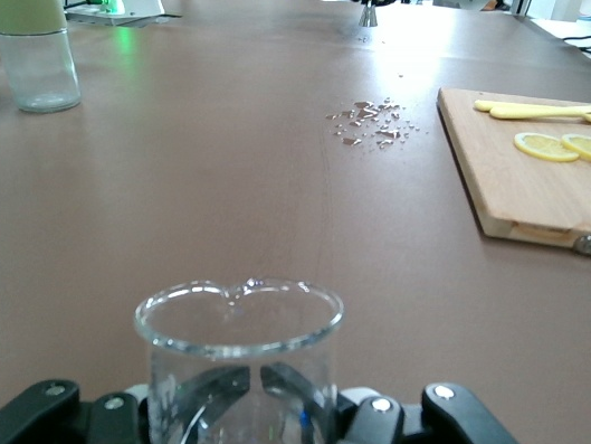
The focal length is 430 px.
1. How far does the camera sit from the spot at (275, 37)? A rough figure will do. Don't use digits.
Ninety centimetres.
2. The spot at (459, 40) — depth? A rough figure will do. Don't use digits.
Ninety-eight centimetres.
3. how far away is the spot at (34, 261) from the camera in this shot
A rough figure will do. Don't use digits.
Twenty-seven centimetres.
